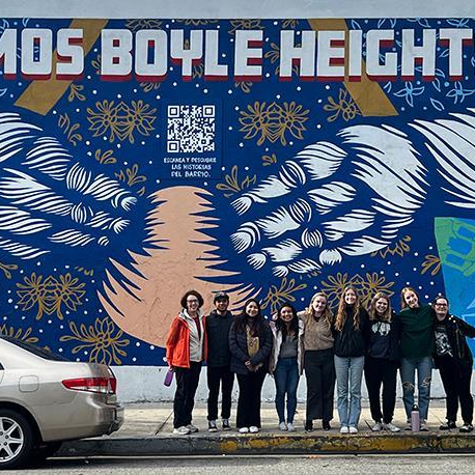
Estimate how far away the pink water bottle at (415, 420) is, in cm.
1283.6
